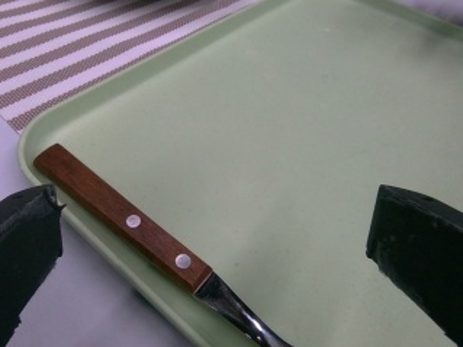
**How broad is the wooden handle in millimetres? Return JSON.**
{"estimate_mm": 13}

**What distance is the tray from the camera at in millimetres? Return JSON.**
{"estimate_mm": 224}

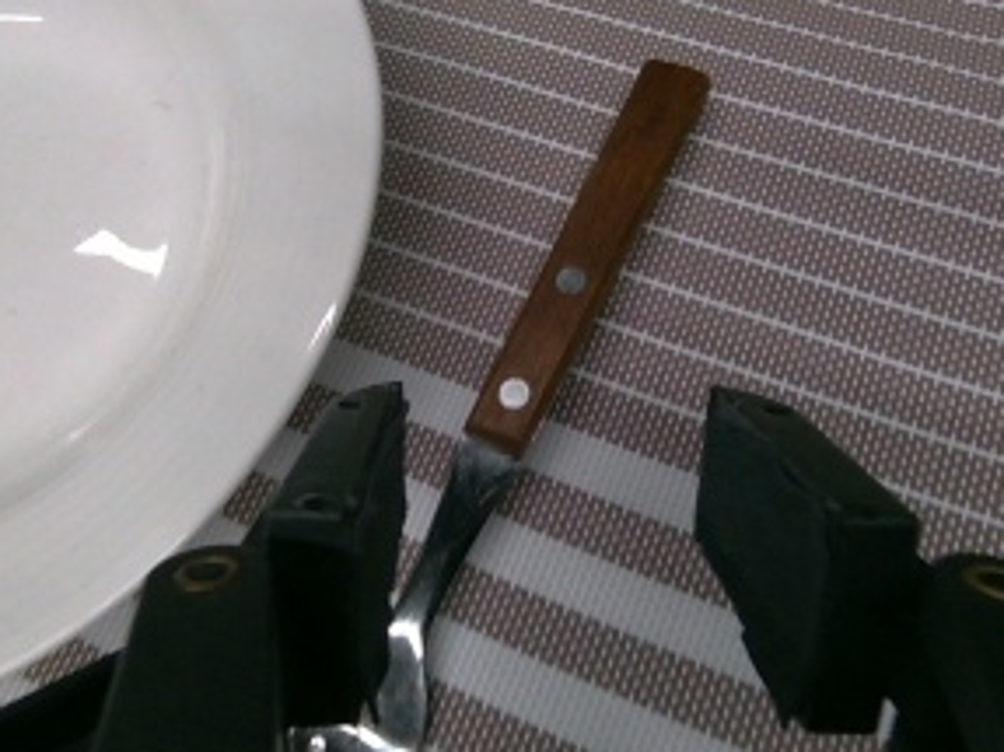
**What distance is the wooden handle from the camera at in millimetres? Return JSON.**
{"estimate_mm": 169}

